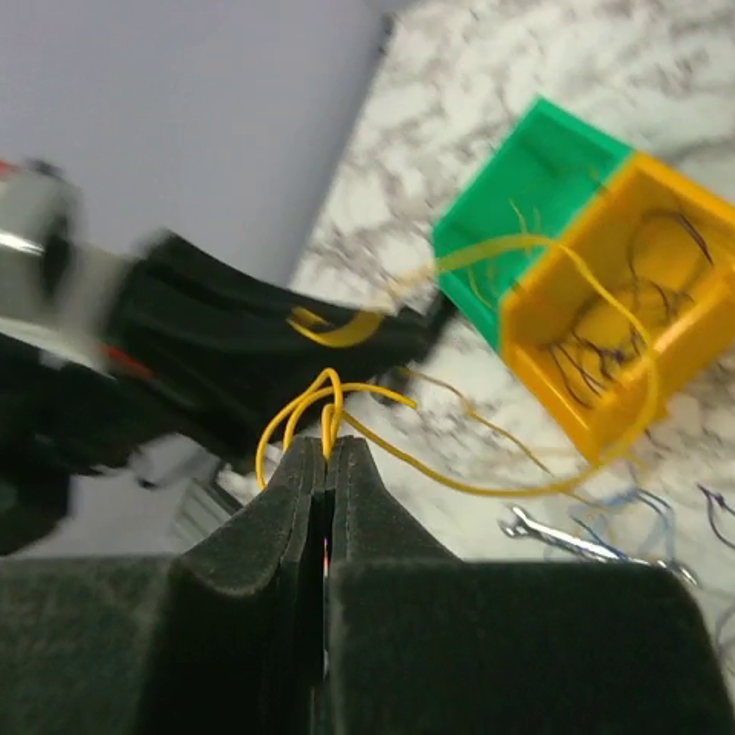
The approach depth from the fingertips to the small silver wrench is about 13 centimeters.
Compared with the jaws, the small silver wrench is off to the right.
